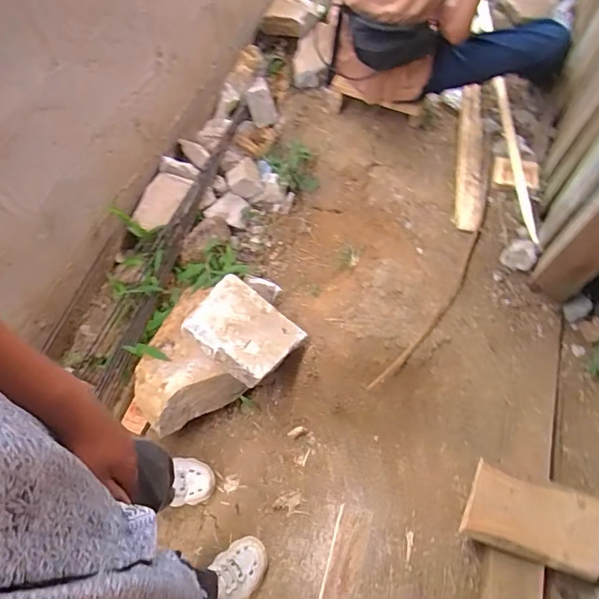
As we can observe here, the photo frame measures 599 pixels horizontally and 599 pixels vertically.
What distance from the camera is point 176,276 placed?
1387 millimetres

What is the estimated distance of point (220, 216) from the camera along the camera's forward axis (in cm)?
145.0

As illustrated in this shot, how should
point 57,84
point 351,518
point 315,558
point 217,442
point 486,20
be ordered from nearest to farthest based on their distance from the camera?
point 351,518, point 57,84, point 315,558, point 217,442, point 486,20

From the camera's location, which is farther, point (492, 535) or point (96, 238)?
point (96, 238)

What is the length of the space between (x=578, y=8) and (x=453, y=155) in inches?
40.44

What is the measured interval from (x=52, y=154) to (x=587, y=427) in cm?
161.0

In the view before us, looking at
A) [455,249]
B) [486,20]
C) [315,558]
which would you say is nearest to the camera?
[315,558]

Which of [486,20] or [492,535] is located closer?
[492,535]

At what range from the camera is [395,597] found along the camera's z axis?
3.677ft

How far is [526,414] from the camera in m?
1.251

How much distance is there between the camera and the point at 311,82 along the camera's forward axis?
1641 mm

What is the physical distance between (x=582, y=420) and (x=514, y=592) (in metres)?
0.547

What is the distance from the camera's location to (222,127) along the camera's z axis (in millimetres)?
1602

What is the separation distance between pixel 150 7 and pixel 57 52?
1.050 feet

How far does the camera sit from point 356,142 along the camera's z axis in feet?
5.065

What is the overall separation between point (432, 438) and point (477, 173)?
87.4cm

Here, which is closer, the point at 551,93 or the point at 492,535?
the point at 492,535

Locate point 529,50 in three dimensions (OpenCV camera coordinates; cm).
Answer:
(64.3, -69.5, 128.4)

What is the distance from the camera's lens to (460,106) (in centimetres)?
167.5

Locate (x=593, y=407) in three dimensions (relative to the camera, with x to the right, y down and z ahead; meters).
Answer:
(0.875, 0.322, 1.380)

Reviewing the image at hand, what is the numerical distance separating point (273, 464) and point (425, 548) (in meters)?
0.441

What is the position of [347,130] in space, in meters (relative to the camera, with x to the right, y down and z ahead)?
(0.161, -0.572, 1.549)

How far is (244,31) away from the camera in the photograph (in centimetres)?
161.7
